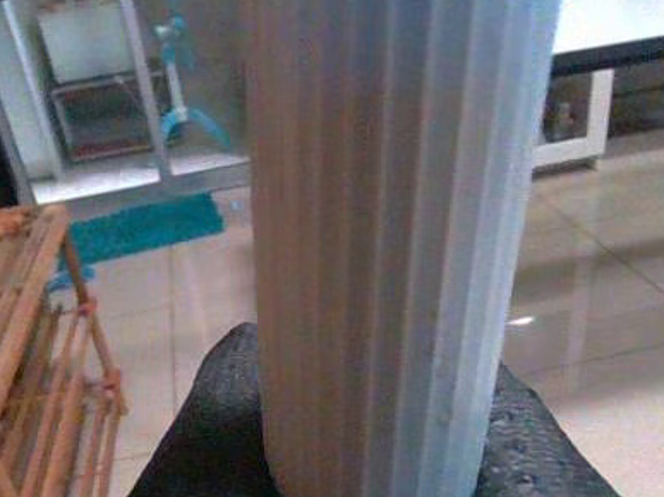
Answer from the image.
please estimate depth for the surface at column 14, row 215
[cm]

111.8 cm

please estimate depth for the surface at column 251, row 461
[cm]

6.5 cm

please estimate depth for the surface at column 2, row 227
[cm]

107.6 cm

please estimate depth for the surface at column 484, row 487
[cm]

6.6 cm

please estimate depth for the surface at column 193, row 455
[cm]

6.5 cm

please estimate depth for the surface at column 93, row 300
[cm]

126.5 cm

